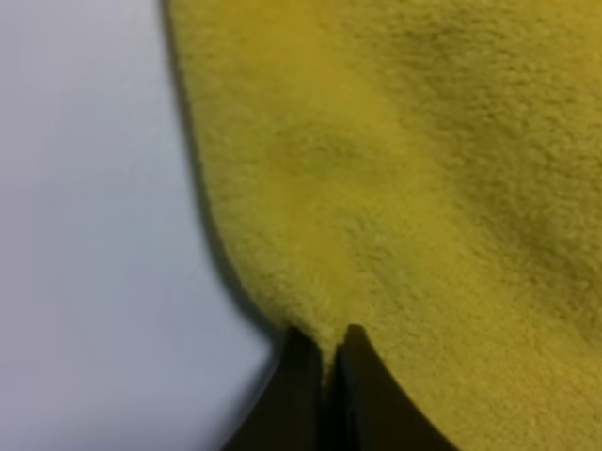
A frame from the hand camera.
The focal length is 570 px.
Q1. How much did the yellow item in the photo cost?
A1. I can't tell its price from the photo.

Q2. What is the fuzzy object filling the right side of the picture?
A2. A yellow cloth or towel.

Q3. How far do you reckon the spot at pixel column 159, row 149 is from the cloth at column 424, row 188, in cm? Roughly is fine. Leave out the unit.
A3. 5

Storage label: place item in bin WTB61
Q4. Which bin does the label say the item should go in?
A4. WTB61

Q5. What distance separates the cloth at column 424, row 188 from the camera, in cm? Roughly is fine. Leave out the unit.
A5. 11

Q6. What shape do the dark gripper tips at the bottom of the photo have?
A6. They taper upward to narrow points.

